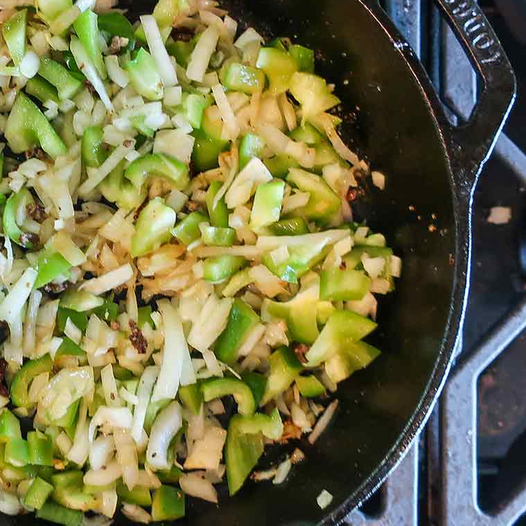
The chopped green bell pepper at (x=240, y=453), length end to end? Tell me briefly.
My estimate is 3.3 cm.
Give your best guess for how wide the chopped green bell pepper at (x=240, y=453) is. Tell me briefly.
Roughly 1.6 cm.
